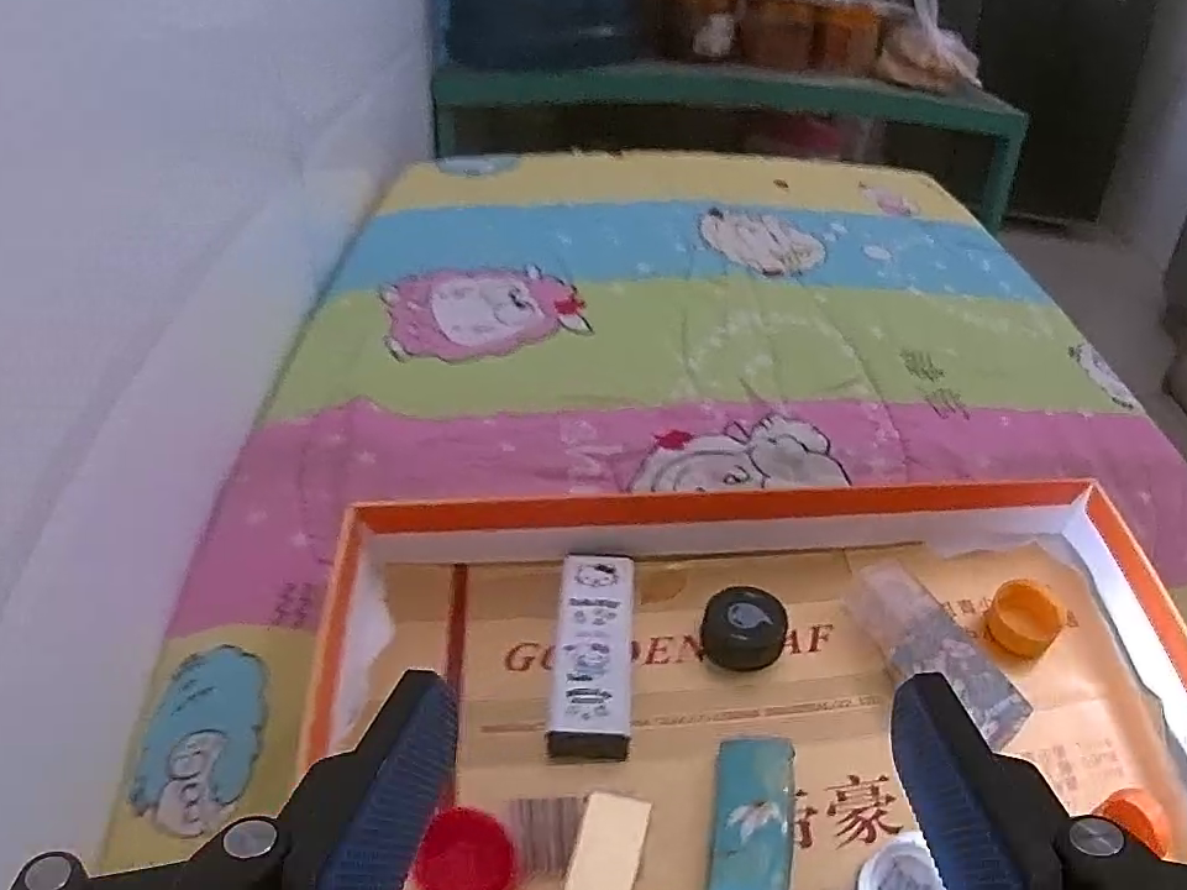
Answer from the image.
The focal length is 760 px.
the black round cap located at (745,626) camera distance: 25.2 centimetres.
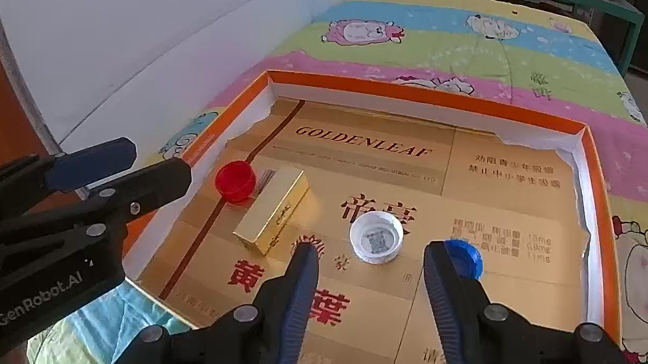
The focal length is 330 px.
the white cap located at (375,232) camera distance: 18.9 centimetres.
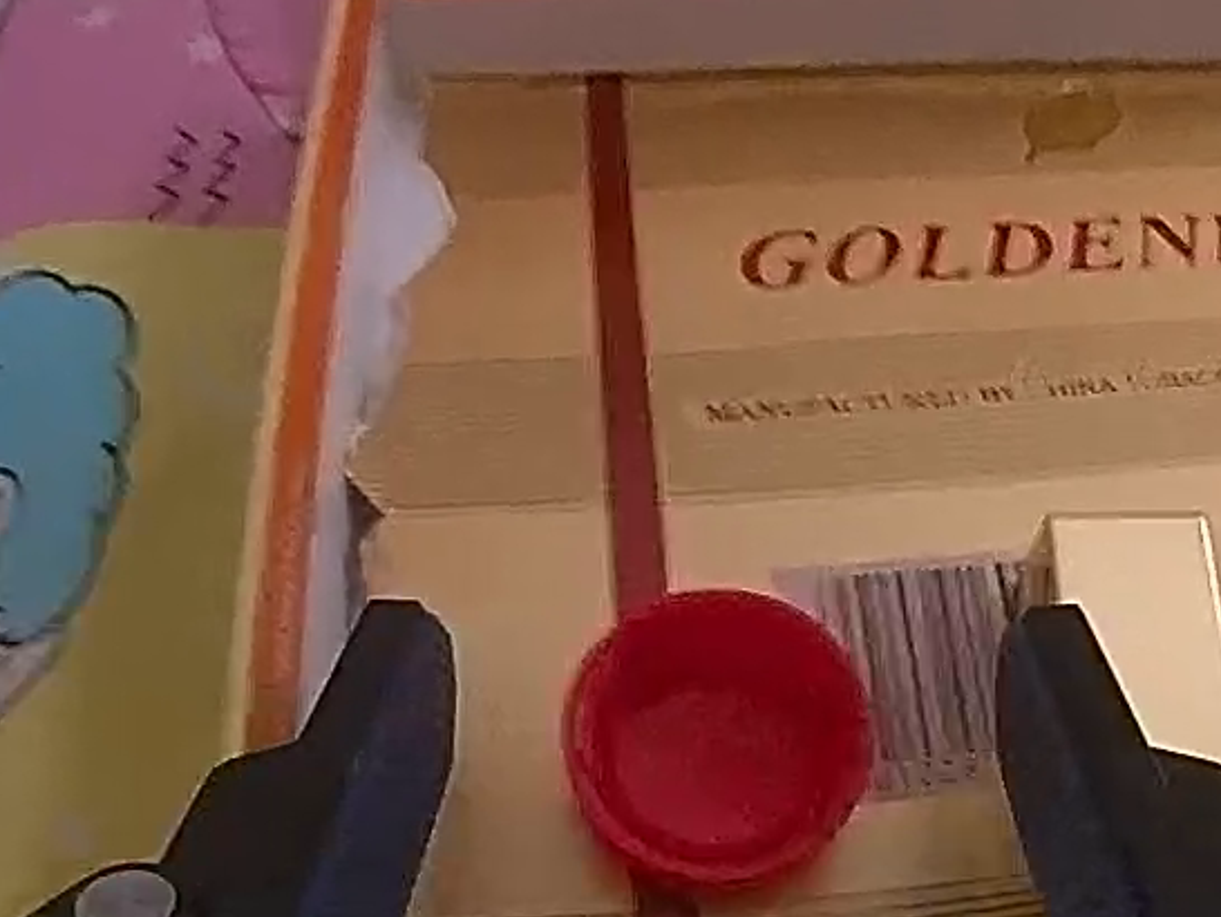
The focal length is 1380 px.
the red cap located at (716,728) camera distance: 13.8 centimetres.
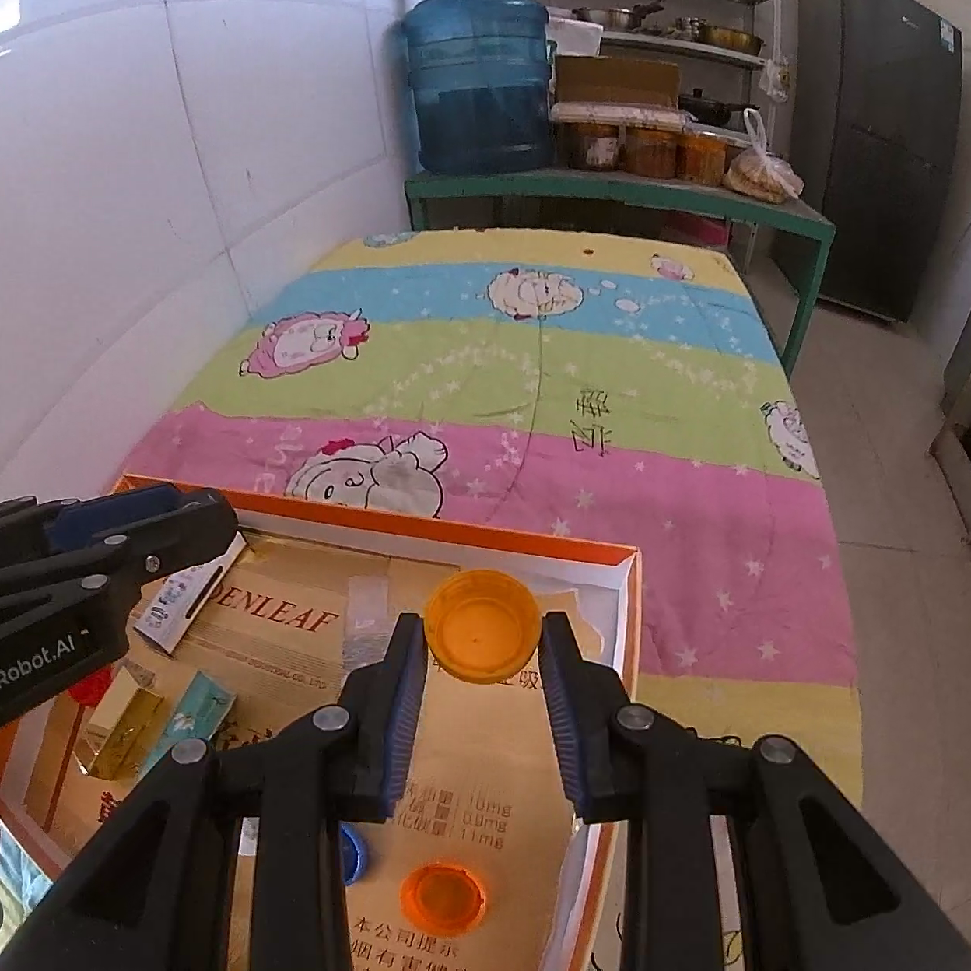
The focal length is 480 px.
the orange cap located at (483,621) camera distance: 12.1 centimetres.
